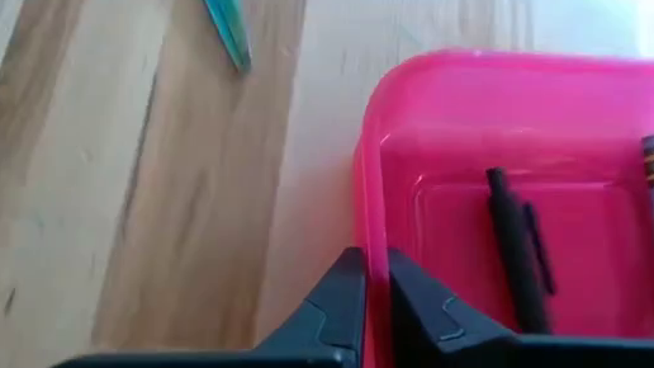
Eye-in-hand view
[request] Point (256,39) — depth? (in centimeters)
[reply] 14.2 centimeters.
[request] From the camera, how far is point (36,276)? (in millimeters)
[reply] 112 millimeters.
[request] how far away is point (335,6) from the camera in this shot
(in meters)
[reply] 0.151 meters.
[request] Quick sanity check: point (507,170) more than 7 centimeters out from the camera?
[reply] Yes.
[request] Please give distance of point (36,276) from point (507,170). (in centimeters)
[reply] 14.8 centimeters.
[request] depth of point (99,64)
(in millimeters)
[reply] 130 millimeters.
